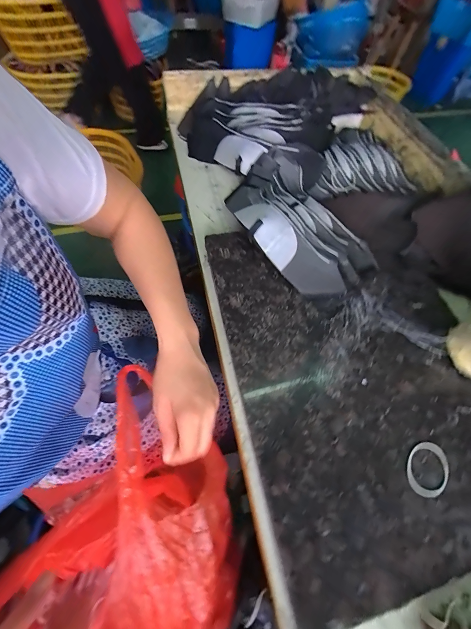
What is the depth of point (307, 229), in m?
0.443
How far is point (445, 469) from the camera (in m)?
0.301
